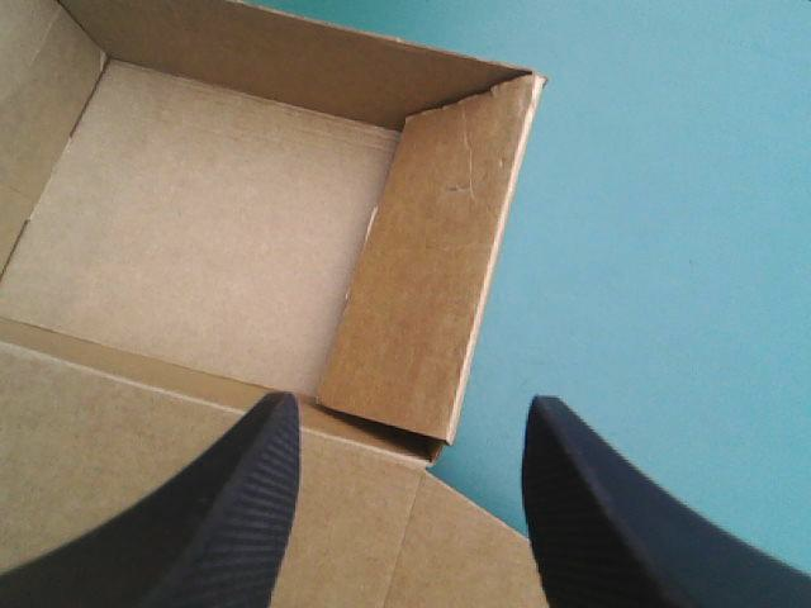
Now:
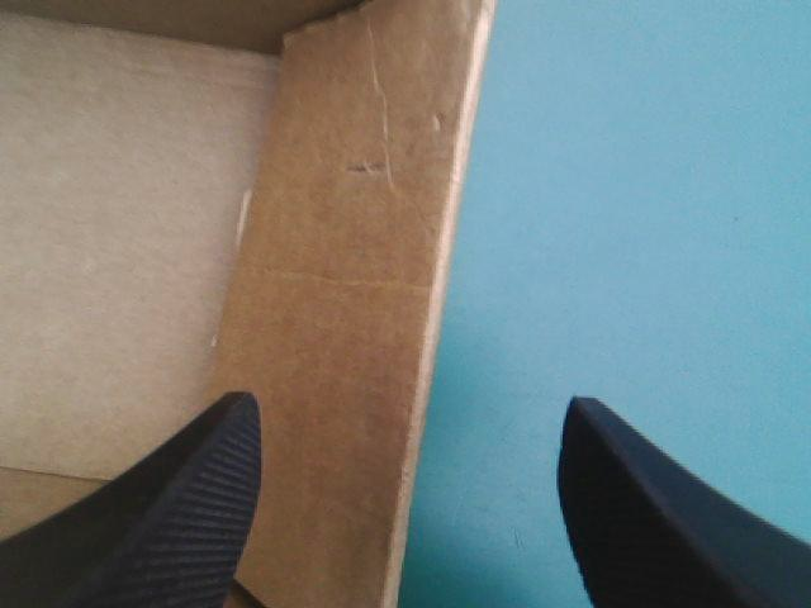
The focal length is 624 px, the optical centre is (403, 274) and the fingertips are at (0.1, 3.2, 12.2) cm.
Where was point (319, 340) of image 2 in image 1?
[423, 280]
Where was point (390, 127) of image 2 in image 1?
[474, 166]
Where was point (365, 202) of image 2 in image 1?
[455, 206]
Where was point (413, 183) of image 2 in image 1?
[486, 193]
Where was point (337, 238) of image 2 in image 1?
[436, 226]
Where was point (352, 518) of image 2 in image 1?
[439, 363]
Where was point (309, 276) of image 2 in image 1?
[416, 249]
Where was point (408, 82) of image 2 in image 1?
[485, 142]
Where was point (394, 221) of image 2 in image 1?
[473, 213]
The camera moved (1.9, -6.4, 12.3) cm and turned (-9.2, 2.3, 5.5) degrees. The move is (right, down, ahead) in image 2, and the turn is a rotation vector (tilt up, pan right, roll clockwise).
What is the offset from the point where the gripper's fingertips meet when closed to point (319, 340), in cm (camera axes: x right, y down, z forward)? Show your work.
Match in image 1: (423, 280)
Lens distortion: small
Corrected for the turn = (423, 280) rotated by (9.2, -2.3, -5.5) degrees = (394, 178)
Shift in y = 178 − 340 = -162 px
Pixels from centre = 178 − 274 = -96 px
Depth = (focal length × move down − pixels from centre × move ahead) ÷ shift = (624 × (-6.4) − (-96) × 12.3) ÷ (-162) = (-3993.6 − (-1180.8)) ÷ (-162) = -2812.8 ÷ (-162) = 17.4 cm
Right of the camera = (x − centre x) × depth ÷ focal length = (319 − 403) × 17.4 ÷ 624 = -2.3 cm
Down from the camera = (y − centre y) × depth ÷ focal length = (340 − 274) × 17.4 ÷ 624 = 1.8 cm
From the fingertips = (right, down, depth) − fingertips = (-2.3, 1.8, 17.4) − (0.1, 3.2, 12.2) = (-2.4, -1.4, 5.2) cm
Between the fingers? no
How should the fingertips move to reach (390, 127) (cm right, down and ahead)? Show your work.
Match in image 1: (474, 166)
Lens distortion: small
Corrected for the turn = (474, 166) rotated by (9.2, -2.3, -5.5) degrees = (435, 54)
Shift in y = 54 − 127 = -73 px
Pixels from centre = 54 − 274 = -220 px
Depth = (focal length × move down − pixels from centre × move ahead) ÷ shift = (624 × (-6.4) − (-220) × 12.3) ÷ (-73) = (-3993.6 − (-2706)) ÷ (-73) = -1287.6 ÷ (-73) = 17.6 cm
Right of the camera = (x − centre x) × depth ÷ focal length = (390 − 403) × 17.6 ÷ 624 = -0.4 cm
Down from the camera = (y − centre y) × depth ÷ focal length = (127 − 274) × 17.6 ÷ 624 = -4.1 cm
From the fingertips = (right, down, depth) − fingertips = (-0.4, -4.1, 17.6) − (0.1, 3.2, 12.2) = (-0.5, -7.3, 5.4) cm
Between the fingers? no
